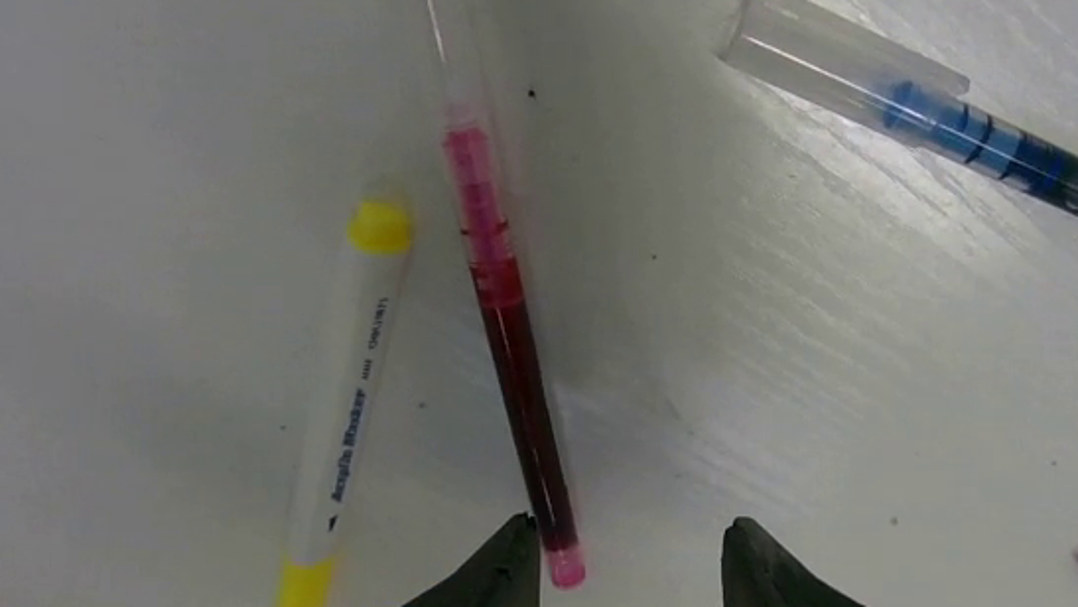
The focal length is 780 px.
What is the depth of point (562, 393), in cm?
17.7
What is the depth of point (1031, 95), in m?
0.145
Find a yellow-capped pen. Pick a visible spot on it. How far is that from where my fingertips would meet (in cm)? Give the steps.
Where the fingertips would meet: pixel (630, 530), depth ≈ 14.9 cm
Yellow-capped pen: pixel (357, 318), depth ≈ 16.6 cm
Forward = object depth - fingertip depth = 16.6 - 14.9 = 1.7 cm
Right of the fingertips ≈ -5.9 cm
Down from the fingertips ≈ -4.3 cm
Distance = √(forward² + right² + down²) = √(1.7² + (-5.9)² + (-4.3)²) = 7.5 cm
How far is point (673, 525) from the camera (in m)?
0.195
